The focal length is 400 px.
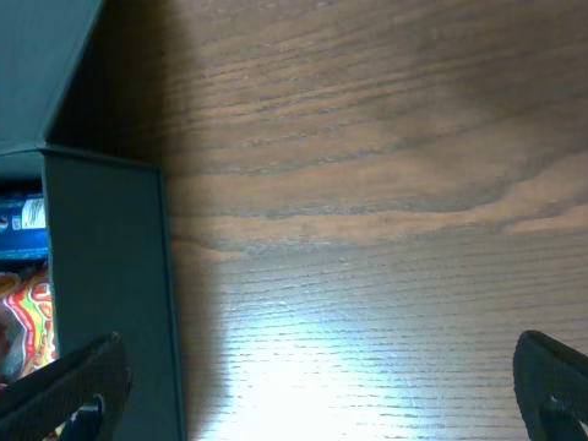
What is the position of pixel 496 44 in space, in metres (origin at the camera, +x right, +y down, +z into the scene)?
(0.100, -0.087, 0.189)

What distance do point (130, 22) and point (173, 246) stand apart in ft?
0.479

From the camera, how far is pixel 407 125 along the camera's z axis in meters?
0.204

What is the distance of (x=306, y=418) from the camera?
22.7 cm

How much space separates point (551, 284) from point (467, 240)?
4.4 cm

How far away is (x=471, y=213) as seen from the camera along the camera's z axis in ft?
0.641

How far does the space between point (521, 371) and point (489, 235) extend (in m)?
0.121

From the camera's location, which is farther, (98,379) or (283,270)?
(283,270)

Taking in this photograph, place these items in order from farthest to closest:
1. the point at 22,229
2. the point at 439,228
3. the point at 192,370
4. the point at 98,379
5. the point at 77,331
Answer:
the point at 192,370, the point at 22,229, the point at 439,228, the point at 77,331, the point at 98,379

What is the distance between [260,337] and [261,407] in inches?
1.64

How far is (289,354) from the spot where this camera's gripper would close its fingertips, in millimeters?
141

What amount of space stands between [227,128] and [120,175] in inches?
2.55

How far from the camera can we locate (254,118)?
0.760ft

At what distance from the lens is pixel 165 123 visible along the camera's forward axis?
0.251m

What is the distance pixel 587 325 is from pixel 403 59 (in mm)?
159

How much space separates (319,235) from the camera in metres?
0.221

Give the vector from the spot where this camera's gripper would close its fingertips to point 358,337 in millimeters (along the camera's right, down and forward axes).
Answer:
(30, 29, 121)

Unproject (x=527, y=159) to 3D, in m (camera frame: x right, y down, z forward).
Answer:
(0.114, -0.030, 0.186)

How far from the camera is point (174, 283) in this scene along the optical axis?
25.1cm

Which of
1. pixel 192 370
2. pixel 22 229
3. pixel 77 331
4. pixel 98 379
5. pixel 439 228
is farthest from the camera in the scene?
pixel 192 370

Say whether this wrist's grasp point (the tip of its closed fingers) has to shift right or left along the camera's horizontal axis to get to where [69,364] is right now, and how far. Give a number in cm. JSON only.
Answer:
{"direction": "left", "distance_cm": 5.0}

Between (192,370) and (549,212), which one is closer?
(549,212)

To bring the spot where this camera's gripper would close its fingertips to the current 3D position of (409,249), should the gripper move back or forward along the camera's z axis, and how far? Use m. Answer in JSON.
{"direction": "forward", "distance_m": 0.111}

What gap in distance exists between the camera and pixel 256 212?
0.763 ft

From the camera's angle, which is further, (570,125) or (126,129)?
(126,129)

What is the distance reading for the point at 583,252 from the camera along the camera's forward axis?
0.180 m

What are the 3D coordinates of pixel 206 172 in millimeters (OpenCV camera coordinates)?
(-52, -29, 243)
